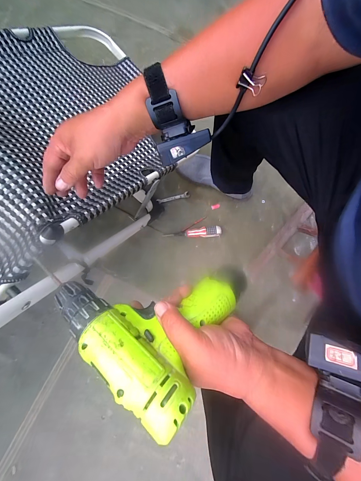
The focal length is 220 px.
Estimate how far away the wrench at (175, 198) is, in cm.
75.0
